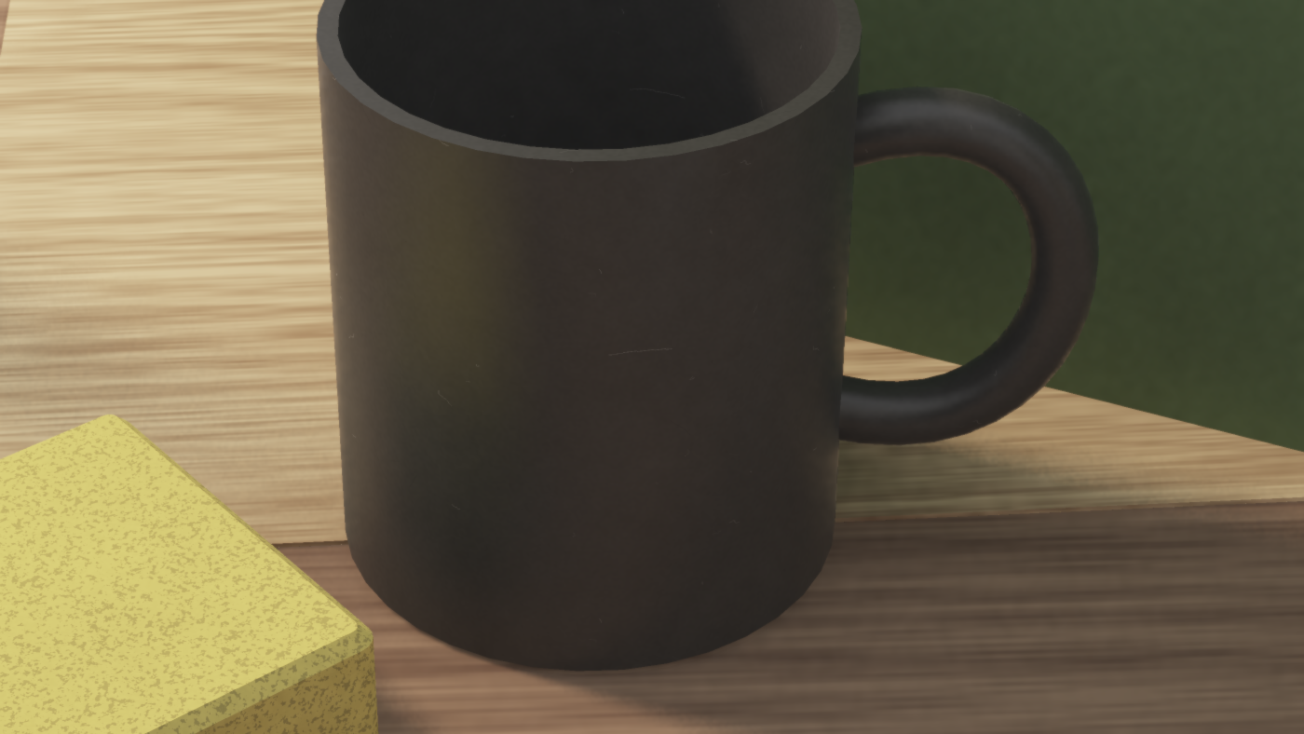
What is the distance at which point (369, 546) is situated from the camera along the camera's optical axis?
0.466 m

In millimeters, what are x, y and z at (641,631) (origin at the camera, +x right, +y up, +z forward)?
(-2, -38, 452)

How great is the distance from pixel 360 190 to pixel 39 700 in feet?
0.269

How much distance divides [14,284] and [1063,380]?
0.181m

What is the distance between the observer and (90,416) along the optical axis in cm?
50.7

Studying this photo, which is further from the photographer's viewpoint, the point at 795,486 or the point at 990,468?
the point at 990,468

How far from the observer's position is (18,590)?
420 millimetres

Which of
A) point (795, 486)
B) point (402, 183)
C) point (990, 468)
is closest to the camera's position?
point (402, 183)

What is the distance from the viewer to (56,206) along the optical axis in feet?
1.836

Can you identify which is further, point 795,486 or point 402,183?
point 795,486

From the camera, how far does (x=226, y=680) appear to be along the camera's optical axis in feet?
1.330

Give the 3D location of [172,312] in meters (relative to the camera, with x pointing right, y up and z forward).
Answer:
(-0.082, 0.009, 0.532)

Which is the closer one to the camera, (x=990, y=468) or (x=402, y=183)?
(x=402, y=183)

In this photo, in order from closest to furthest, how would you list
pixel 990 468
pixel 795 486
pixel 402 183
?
pixel 402 183 < pixel 795 486 < pixel 990 468

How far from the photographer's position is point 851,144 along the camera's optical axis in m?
0.438

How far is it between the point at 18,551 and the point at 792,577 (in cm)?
11.5

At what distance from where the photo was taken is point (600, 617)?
45.0 cm

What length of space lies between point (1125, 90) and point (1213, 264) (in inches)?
1.27

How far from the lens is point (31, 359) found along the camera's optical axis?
520 millimetres

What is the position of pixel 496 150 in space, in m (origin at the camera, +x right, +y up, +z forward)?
(-0.020, 0.028, 0.408)

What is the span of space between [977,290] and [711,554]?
87 mm

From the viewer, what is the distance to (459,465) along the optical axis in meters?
0.440

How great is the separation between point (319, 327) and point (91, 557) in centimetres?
10.9
